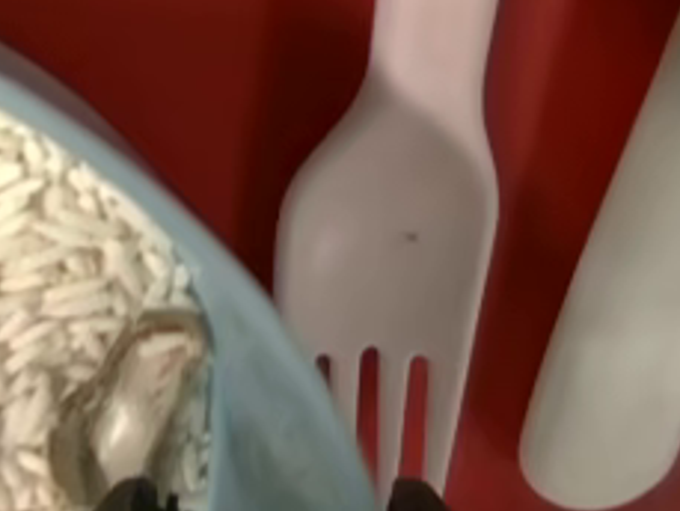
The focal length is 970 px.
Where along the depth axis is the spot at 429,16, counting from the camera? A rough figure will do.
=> About 93 mm from the camera.
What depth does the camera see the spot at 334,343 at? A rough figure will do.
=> Looks like 112 mm.
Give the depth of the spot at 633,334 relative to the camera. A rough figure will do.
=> Depth: 116 mm.
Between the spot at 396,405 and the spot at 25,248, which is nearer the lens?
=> That's the spot at 25,248.
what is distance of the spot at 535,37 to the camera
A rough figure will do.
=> 103 mm or so.
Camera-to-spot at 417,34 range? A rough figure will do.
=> Roughly 94 mm.
